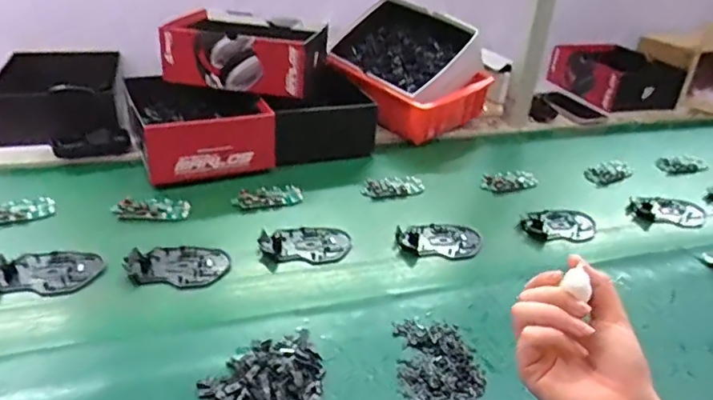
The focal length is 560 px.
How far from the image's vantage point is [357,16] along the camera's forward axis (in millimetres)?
1150

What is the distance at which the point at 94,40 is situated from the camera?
1.311 meters

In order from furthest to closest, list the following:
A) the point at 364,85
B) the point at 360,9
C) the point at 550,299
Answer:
1. the point at 360,9
2. the point at 364,85
3. the point at 550,299

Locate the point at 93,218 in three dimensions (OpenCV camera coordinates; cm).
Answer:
(-34.6, 2.4, 73.3)

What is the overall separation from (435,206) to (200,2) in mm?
807

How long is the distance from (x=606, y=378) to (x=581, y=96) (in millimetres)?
1098

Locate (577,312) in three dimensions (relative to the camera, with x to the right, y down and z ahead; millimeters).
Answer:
(153, 78, 387)

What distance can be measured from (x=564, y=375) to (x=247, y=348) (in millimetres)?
303

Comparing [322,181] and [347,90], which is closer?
[322,181]

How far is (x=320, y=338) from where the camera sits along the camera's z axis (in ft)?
1.888

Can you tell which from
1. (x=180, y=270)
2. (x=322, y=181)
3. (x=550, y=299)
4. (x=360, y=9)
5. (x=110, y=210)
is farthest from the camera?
(x=360, y=9)

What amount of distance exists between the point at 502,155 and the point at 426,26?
297 mm

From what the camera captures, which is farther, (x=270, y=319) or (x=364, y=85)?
(x=364, y=85)

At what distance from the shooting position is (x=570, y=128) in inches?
48.14

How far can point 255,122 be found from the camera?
0.825 m

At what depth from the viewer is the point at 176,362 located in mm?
545

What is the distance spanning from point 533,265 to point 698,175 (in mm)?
490

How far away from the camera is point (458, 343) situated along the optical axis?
58.7 cm

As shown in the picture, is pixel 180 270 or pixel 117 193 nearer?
pixel 180 270

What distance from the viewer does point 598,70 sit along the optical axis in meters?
1.230

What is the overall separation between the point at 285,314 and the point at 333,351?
3.25 inches

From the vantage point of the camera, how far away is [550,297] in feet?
1.319

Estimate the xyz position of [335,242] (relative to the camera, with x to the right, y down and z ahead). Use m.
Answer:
(-0.028, 0.056, 0.734)
